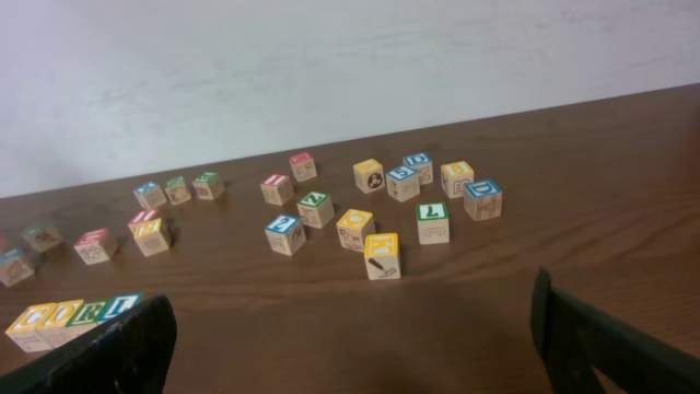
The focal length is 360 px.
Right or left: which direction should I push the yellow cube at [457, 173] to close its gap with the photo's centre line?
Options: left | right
left
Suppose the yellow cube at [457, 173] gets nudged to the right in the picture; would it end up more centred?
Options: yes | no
no
